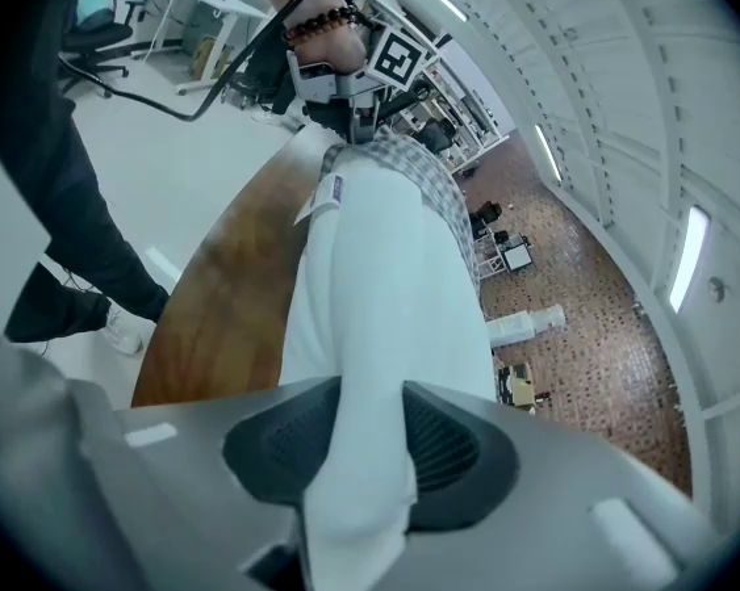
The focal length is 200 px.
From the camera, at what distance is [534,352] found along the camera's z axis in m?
2.34

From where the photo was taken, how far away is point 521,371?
2079 mm

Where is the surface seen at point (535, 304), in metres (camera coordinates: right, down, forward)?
(2.683, 0.183, 2.670)

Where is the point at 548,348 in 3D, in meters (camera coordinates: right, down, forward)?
(2.513, 0.805, 2.208)

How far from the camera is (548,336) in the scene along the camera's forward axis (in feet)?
7.48

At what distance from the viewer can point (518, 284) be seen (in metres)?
3.08

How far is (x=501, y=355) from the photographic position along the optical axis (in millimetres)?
2695

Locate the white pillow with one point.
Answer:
[372,304]

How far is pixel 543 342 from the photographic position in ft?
7.57

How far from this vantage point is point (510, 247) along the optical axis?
10.166 feet

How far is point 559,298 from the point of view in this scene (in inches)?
94.24
